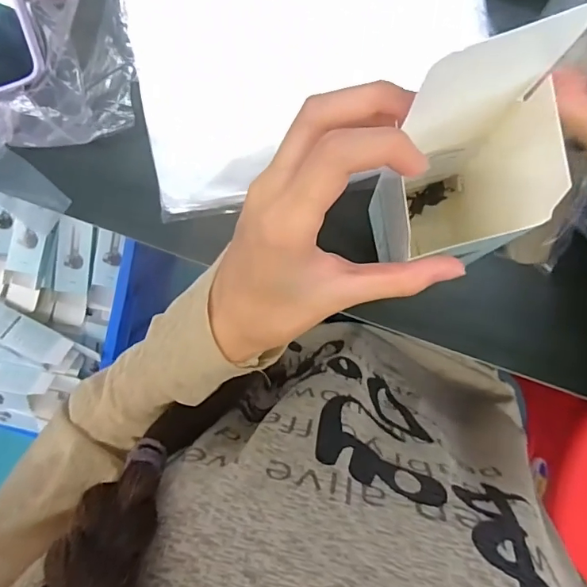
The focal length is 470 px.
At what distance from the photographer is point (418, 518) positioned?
0.254 meters

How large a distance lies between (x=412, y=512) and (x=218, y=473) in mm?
101

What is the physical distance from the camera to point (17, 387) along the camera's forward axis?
0.838m

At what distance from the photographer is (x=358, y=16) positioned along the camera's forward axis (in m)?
0.329

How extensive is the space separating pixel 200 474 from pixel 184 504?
0.068 feet

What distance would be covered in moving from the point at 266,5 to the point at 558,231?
10.54 inches

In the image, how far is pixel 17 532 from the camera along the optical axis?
0.261 meters

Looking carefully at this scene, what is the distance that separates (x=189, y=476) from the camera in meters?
0.263

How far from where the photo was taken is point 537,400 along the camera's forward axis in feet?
2.607

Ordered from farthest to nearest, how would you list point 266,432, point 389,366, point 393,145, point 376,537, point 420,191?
point 389,366
point 420,191
point 266,432
point 376,537
point 393,145

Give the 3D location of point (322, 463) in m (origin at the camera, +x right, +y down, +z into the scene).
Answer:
(0.015, 0.093, 0.278)

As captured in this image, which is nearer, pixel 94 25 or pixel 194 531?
pixel 194 531

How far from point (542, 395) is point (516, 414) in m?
0.323

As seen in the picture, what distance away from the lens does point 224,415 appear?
34.5 centimetres

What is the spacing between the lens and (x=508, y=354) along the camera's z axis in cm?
41.3

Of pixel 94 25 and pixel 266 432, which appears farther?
pixel 94 25

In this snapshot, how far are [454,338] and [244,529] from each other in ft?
0.836

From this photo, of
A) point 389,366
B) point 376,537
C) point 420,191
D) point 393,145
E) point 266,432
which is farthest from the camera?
point 389,366

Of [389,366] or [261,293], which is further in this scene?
[389,366]

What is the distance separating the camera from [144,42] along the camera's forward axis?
1.128ft

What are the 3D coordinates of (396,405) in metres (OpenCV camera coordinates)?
(0.078, 0.083, 0.380)

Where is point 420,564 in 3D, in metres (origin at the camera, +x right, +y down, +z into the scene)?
(0.056, 0.120, 0.232)

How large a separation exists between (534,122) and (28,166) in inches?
15.61
